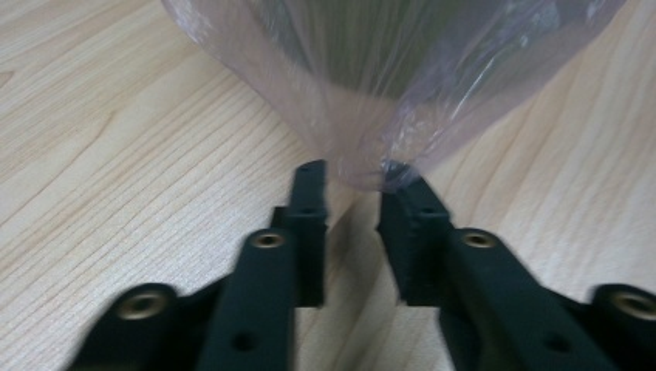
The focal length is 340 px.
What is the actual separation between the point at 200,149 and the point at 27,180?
0.067m

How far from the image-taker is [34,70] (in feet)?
0.525

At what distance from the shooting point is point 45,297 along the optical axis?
108 mm

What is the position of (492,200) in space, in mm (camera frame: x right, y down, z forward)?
(59, 5, 120)

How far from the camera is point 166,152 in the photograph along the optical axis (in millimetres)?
134

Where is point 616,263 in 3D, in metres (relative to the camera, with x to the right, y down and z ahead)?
(0.094, 0.025, 0.108)

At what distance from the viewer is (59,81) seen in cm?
15.6

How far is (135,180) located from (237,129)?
0.044 metres

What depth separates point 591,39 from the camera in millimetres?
157

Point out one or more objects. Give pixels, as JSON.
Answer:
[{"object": "translucent purple bag", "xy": [372, 116]}]

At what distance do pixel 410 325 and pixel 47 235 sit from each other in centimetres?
12.9

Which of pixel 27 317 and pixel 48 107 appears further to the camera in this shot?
pixel 48 107

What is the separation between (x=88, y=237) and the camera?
0.118 m

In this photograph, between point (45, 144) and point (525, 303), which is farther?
point (45, 144)

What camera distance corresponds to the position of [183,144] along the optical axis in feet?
0.446

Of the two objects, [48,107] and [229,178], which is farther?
[48,107]

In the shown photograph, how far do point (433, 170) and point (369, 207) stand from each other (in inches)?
1.02

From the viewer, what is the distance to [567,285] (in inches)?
4.14
